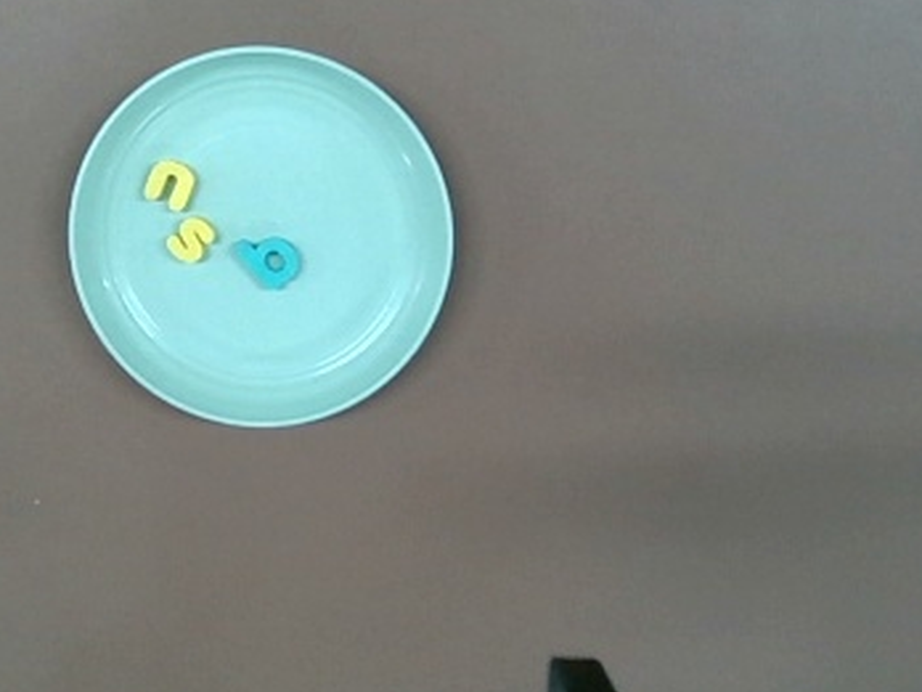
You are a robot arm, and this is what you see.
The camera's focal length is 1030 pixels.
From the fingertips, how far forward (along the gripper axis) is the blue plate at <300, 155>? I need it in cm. 38.8 centimetres.
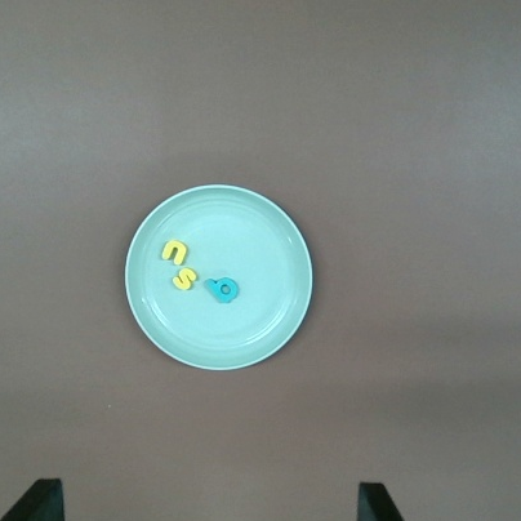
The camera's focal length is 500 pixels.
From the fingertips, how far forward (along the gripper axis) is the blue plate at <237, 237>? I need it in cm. 38.7 centimetres.
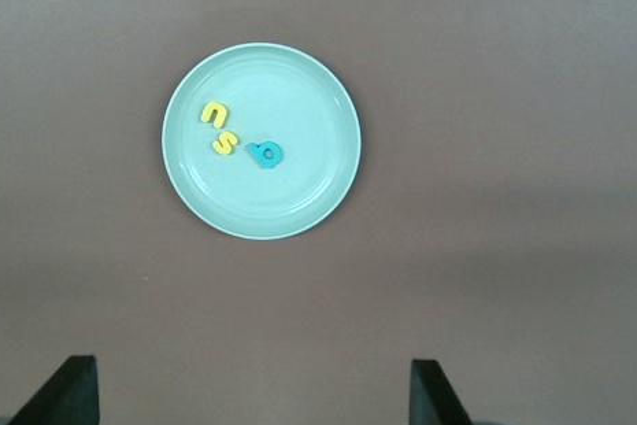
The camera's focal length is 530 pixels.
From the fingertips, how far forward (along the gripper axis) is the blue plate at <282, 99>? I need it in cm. 38.7 centimetres.
